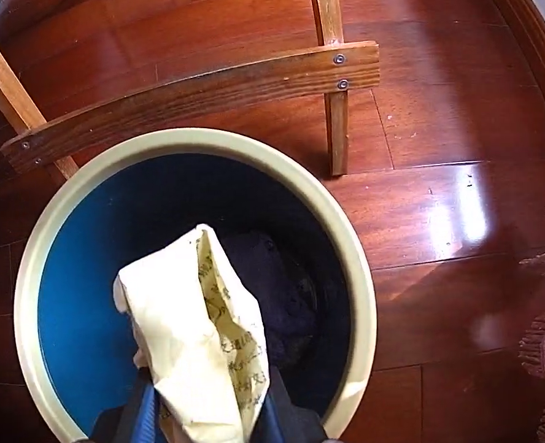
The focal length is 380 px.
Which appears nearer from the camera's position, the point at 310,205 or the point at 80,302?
the point at 310,205

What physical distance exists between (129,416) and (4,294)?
570mm

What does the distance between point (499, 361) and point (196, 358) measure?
18.28 inches

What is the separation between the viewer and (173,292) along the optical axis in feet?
0.329

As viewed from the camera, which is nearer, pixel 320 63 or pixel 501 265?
pixel 320 63

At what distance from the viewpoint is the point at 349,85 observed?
1.137ft

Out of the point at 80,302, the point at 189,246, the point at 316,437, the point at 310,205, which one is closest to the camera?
the point at 316,437

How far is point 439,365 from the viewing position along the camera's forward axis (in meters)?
0.412

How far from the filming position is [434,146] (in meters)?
0.463

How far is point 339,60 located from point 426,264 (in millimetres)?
258

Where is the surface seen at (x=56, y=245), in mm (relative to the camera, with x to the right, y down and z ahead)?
(-153, 14, 237)

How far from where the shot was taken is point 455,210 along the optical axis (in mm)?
445

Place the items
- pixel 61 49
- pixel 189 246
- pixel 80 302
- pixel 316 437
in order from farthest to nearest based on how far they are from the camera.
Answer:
pixel 61 49 > pixel 80 302 > pixel 189 246 > pixel 316 437

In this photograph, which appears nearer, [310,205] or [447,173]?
[310,205]

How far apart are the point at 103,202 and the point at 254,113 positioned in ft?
0.954

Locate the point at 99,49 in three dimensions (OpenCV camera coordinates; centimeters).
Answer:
(-28.4, -31.6, 56.4)

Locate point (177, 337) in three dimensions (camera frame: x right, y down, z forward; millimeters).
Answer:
(-26, 32, 97)

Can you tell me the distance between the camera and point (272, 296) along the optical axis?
0.405m

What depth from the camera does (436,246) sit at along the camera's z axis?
439 mm

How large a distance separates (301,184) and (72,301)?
199mm

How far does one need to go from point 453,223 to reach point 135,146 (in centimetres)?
38.7

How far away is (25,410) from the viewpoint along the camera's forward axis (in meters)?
0.447

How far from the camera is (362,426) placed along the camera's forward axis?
40.6 centimetres
